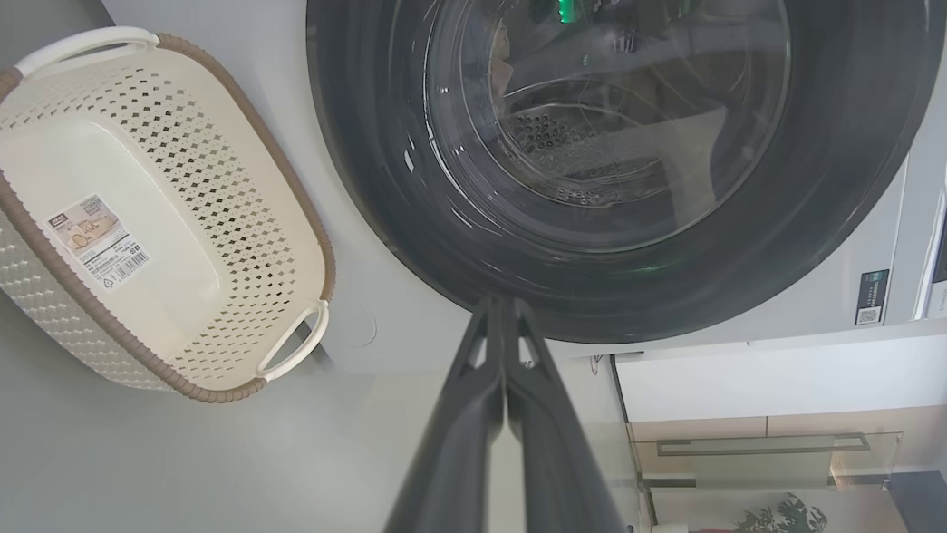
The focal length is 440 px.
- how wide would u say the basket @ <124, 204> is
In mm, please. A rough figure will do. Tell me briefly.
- Probably around 246 mm.
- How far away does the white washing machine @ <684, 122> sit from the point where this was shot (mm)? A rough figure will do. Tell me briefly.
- Estimated at 403 mm.
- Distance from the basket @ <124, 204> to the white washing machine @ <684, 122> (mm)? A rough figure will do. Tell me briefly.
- roughly 551 mm
